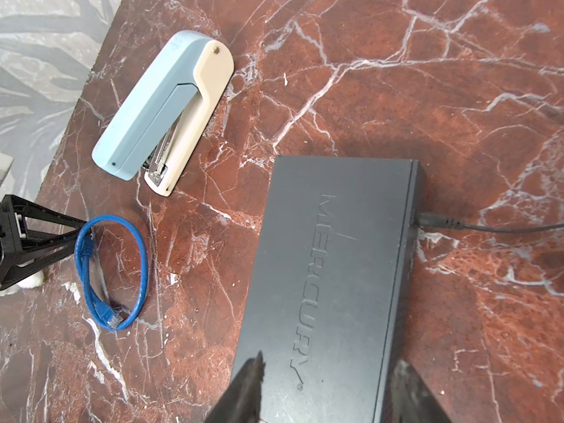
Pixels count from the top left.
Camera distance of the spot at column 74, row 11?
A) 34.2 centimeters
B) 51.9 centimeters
B
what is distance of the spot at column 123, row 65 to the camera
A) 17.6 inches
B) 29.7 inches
A
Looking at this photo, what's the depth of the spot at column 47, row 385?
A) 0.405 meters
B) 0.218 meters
A
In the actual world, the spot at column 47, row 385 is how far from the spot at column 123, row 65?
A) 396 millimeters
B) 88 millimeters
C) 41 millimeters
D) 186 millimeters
A
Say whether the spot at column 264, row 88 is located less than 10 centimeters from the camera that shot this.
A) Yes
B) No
B
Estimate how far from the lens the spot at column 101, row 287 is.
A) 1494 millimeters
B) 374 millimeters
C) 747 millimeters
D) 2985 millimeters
B
